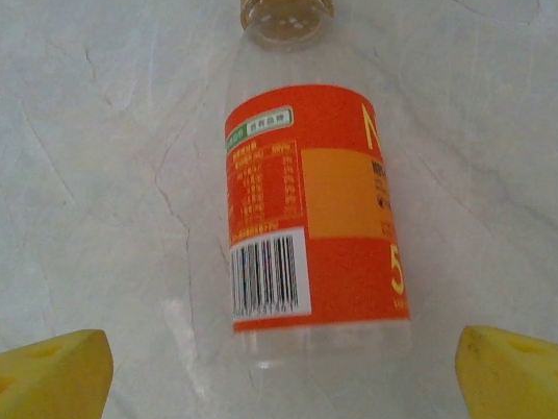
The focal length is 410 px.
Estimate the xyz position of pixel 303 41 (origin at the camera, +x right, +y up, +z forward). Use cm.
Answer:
(1.1, 7.2, 17.3)

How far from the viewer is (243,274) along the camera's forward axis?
0.13 metres

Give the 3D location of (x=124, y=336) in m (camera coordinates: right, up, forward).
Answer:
(-0.075, -0.061, 0.199)

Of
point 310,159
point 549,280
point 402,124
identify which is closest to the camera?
point 310,159

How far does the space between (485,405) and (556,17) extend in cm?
16.3

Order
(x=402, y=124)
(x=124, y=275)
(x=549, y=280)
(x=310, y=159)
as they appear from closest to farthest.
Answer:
(x=310, y=159) → (x=549, y=280) → (x=402, y=124) → (x=124, y=275)

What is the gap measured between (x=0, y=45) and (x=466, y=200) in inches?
11.97

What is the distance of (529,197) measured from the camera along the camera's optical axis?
158 millimetres

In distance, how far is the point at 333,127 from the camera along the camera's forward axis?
128 millimetres

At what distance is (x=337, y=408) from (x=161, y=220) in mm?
117

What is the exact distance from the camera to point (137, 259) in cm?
20.5

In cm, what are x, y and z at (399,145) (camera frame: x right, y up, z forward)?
(5.2, 2.8, 17.7)

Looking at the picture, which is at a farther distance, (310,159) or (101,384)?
(310,159)

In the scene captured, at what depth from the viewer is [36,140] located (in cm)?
24.2

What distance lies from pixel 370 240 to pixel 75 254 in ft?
0.55

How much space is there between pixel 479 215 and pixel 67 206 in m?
0.21

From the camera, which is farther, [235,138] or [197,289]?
[197,289]

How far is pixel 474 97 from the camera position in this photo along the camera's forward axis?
0.561 ft

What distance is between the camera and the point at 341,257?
11.6 cm

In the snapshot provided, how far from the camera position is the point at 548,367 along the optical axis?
0.234 feet

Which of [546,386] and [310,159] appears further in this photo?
[310,159]

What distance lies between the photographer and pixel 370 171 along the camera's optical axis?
131mm

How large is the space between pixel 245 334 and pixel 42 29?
0.25 meters
